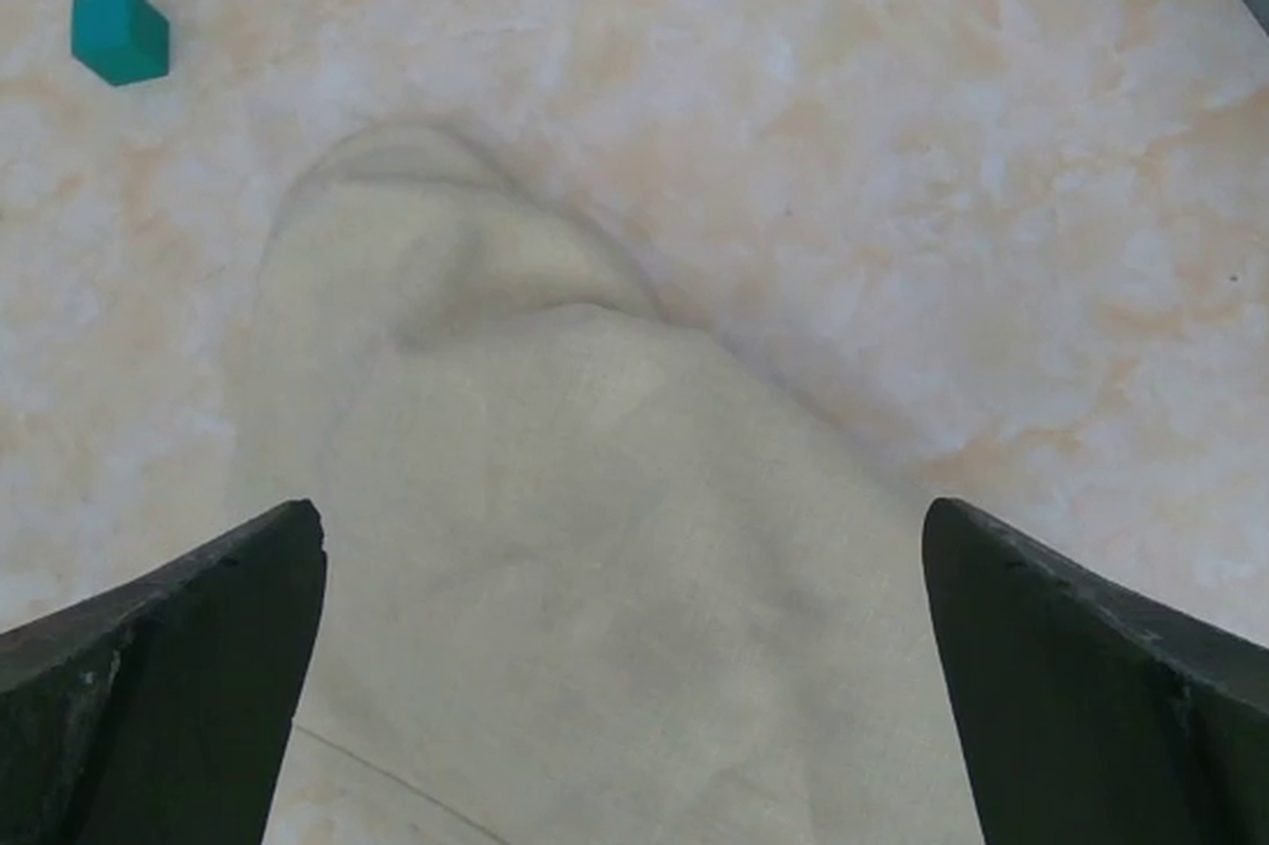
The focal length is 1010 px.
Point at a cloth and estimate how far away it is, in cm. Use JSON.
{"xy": [624, 670], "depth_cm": 29.1}
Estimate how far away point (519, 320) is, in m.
0.31
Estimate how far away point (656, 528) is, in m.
0.29
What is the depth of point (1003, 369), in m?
0.32
